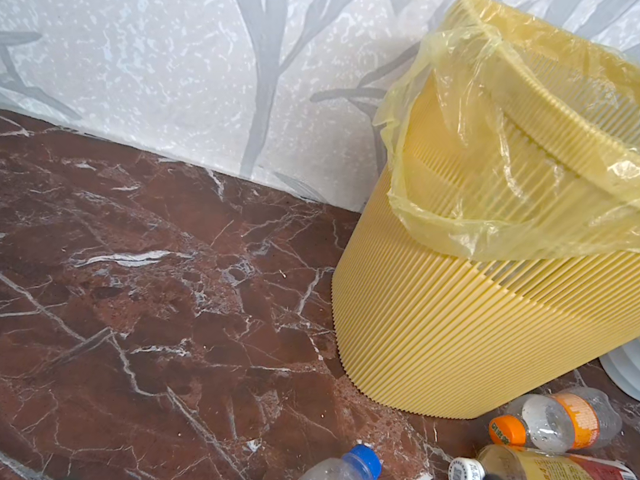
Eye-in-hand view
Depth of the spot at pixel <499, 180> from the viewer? 25.9 centimeters
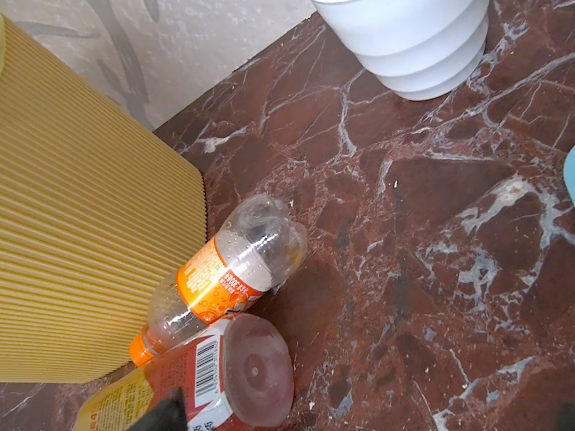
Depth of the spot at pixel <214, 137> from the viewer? 47.1 centimeters
